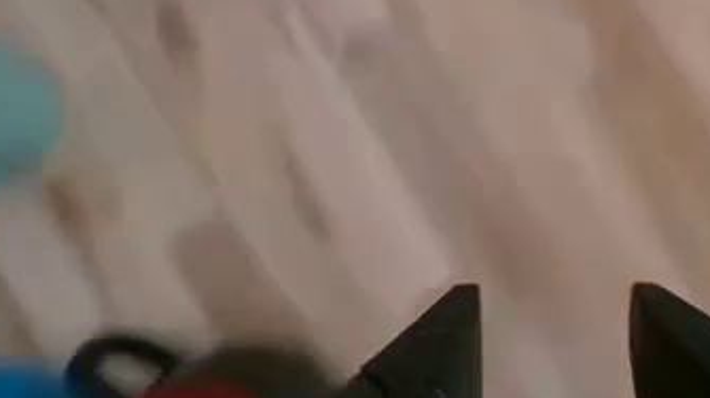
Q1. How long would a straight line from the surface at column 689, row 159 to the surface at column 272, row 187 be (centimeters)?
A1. Estimated: 23.0 centimeters.

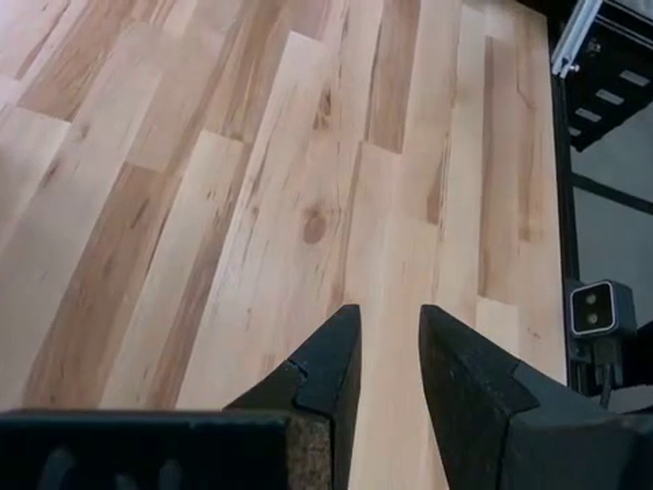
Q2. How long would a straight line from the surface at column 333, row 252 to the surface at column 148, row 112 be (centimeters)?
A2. Estimated: 18.6 centimeters.

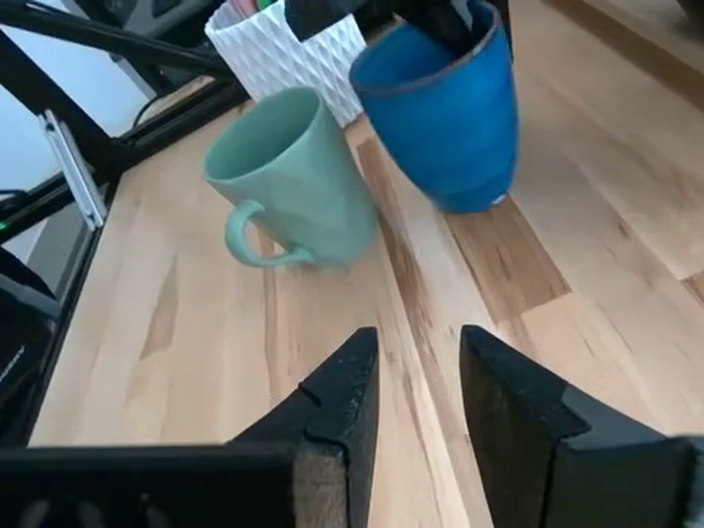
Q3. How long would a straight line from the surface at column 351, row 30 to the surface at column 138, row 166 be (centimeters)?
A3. Estimated: 37.0 centimeters.

